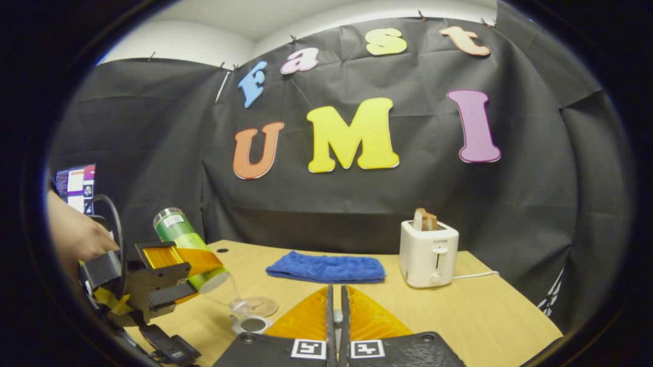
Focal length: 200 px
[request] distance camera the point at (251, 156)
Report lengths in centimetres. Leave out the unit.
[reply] 93.7
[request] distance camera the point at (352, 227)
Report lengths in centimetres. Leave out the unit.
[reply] 67.4
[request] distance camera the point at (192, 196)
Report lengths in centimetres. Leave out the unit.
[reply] 101.2
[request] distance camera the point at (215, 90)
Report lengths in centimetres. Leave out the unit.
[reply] 118.7
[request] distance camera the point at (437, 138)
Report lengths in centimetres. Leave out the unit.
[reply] 56.4
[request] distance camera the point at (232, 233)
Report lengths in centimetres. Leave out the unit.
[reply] 92.9
